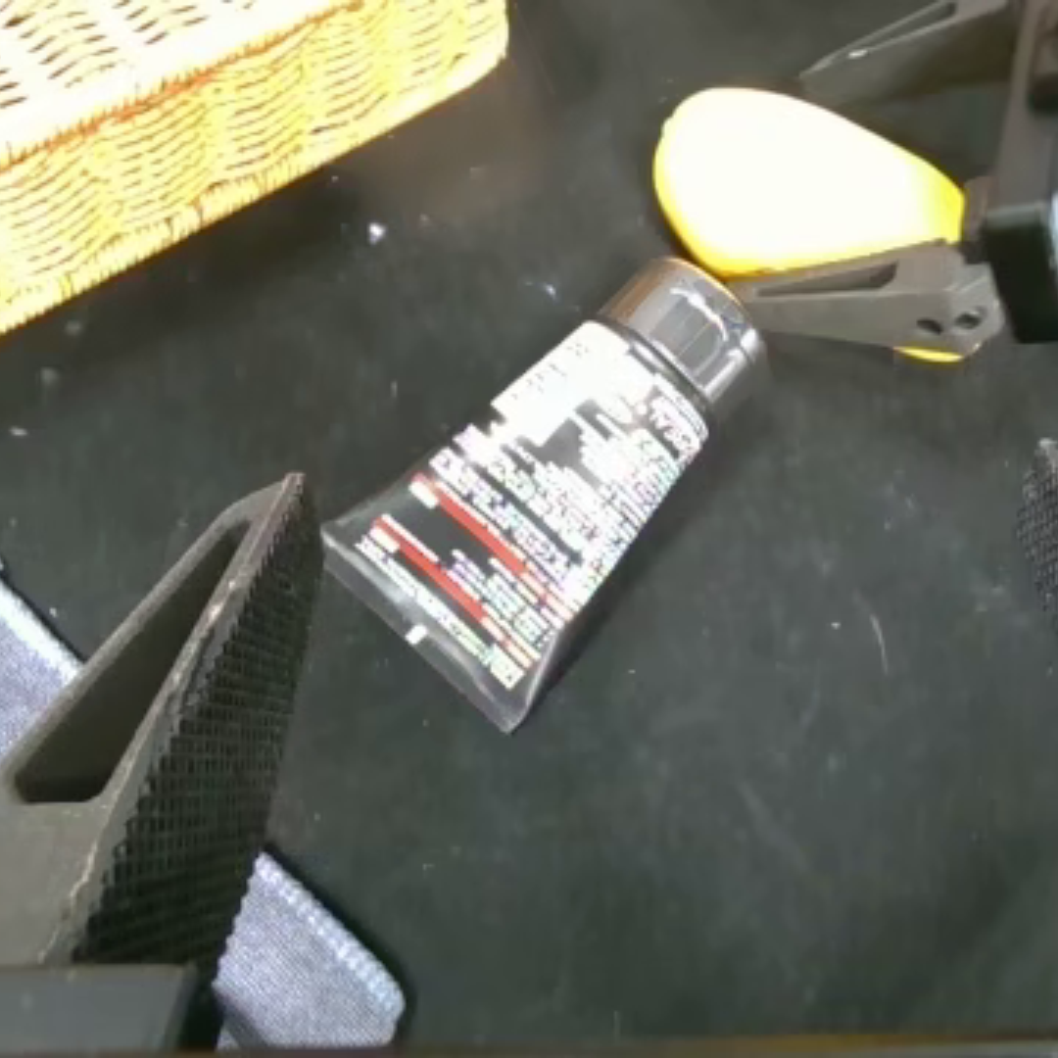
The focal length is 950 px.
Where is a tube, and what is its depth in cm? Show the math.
Position in the image: (477, 553)
Endpoints: (407, 642), (731, 297)
Size in the image = sqrt((731 - 407)**2 + (642 - 297)**2) = 473 px
True size ~ 13.1 cm
Depth = focal length * true size / size in the image = 950 * 13.1 / 473 = 26.3 cm
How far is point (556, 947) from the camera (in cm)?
24.5
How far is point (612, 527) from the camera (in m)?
0.257
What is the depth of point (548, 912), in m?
0.247
